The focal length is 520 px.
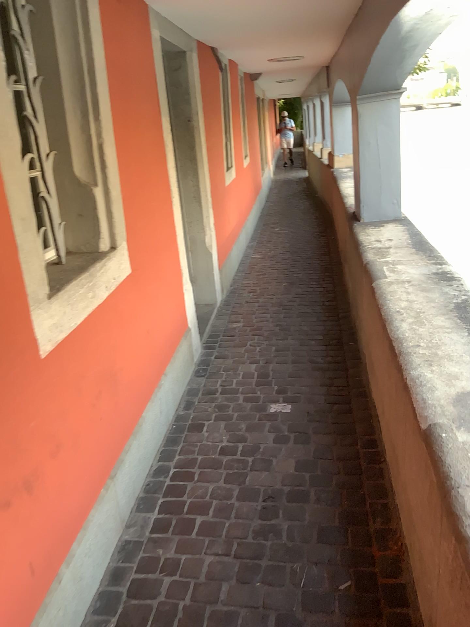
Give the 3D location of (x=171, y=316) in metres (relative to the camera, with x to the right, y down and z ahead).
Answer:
(-0.36, 0.02, 2.88)

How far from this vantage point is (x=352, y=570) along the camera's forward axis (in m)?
1.68

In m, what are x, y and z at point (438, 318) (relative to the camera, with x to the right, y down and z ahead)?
(0.79, 0.03, 2.04)

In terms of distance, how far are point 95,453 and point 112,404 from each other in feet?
0.76

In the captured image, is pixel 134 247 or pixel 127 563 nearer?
pixel 127 563

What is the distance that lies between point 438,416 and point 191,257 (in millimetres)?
2469

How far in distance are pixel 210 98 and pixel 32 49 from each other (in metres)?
2.66

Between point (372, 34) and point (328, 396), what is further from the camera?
point (328, 396)

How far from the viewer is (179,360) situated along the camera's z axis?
295 centimetres

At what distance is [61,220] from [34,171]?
0.20m

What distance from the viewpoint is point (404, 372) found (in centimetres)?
170

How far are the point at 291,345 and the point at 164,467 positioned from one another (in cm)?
140

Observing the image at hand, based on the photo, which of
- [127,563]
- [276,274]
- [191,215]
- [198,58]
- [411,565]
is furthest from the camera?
[276,274]

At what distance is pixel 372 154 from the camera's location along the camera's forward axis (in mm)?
3711

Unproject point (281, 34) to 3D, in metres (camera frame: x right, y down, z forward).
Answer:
(0.33, -2.00, 3.77)

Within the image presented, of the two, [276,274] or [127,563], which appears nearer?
[127,563]

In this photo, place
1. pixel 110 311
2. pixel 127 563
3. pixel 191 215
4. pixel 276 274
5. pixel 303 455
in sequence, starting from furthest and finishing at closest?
1. pixel 276 274
2. pixel 191 215
3. pixel 303 455
4. pixel 110 311
5. pixel 127 563

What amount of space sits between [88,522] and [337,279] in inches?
110

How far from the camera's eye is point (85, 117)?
6.29 feet

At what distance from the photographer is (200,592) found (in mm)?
1655

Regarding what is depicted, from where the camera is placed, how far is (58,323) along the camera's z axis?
5.27ft

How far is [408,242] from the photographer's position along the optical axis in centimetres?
312

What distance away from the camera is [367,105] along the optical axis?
143 inches
